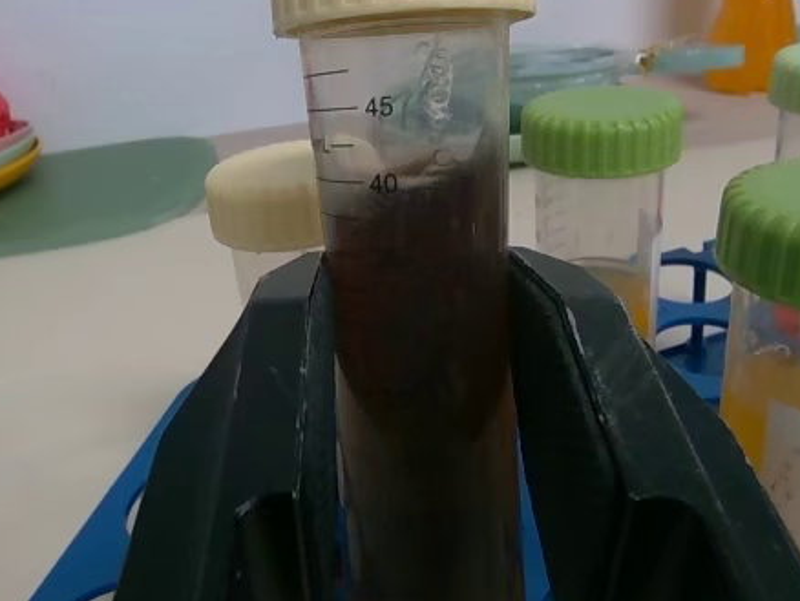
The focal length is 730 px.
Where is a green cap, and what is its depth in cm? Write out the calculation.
Location: (583, 130)
Opposite edges: (523, 132), (682, 132)
Apparent size = 682 - 523 = 159 px
True size ≈ 3.4 cm
Distance from the camera = focal length × true size / apparent size = 730 × 3.4 / 159 = 15.6 cm
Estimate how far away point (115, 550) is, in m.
0.150
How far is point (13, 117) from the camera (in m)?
0.601
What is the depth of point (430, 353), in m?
0.089
